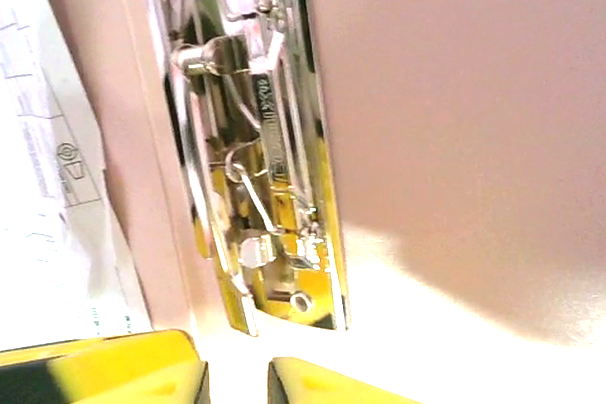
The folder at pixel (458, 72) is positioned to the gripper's right.
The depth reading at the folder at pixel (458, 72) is 8.6 cm.
